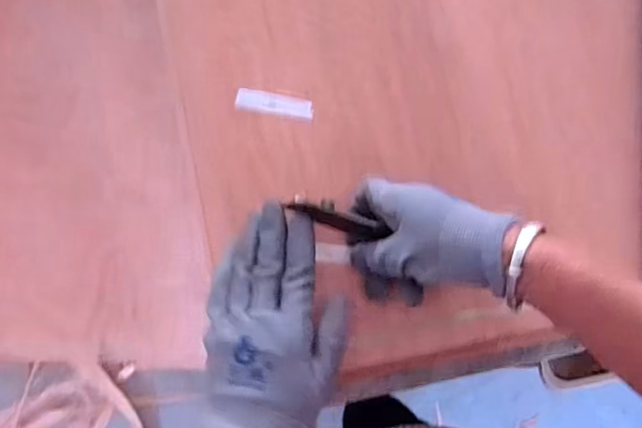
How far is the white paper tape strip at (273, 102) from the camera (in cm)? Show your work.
Edges: (235, 97), (313, 111)
True size ~ 6.0 cm
Size in pixels = sqrt((313 - 235)**2 + (111 - 97)**2) = 79 px
Focal length ~ 520 px
Depth = focal length * true size / size in pixels = 520 * 6.0 / 79 = 39.5 cm
